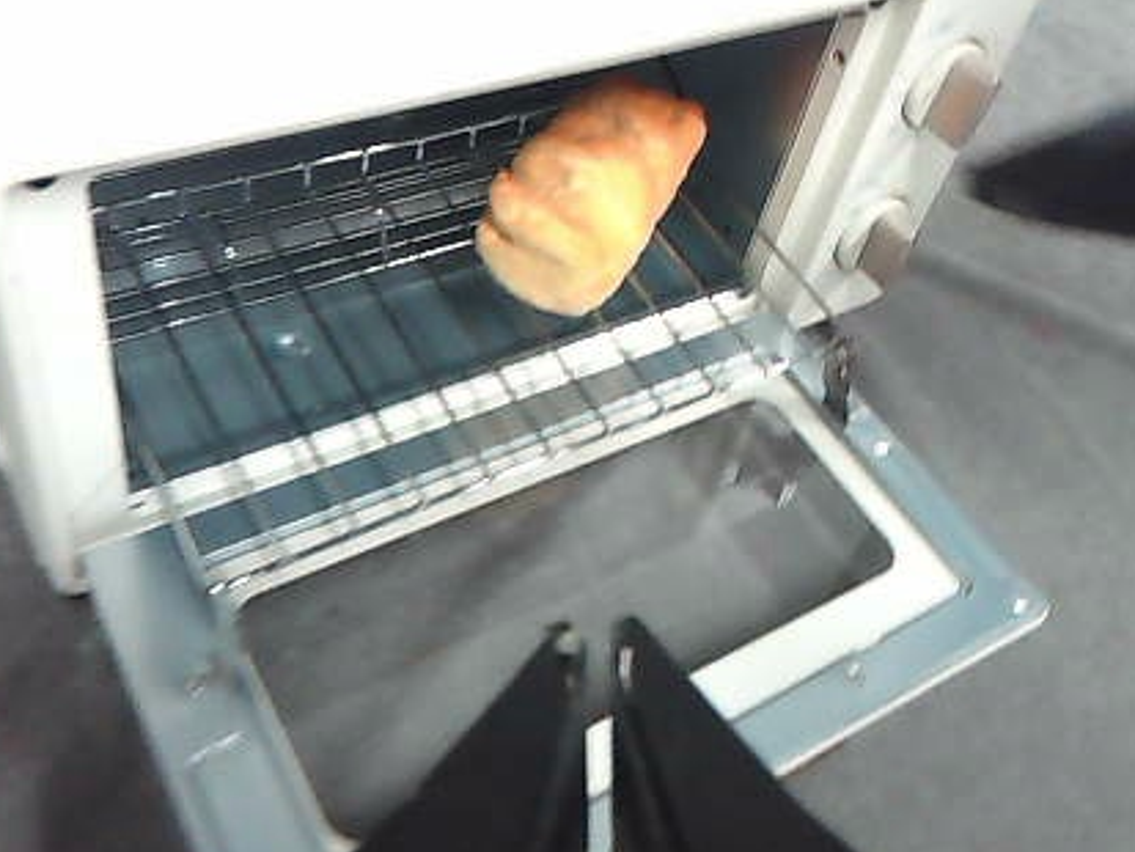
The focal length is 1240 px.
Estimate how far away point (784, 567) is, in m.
0.490
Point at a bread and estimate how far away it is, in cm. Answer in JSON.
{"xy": [570, 218], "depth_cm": 43.3}
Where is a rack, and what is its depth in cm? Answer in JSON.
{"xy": [325, 364], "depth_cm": 48.0}
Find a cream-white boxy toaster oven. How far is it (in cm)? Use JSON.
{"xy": [215, 1], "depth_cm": 31.9}
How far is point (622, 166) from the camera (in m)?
0.439
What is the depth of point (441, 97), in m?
0.325
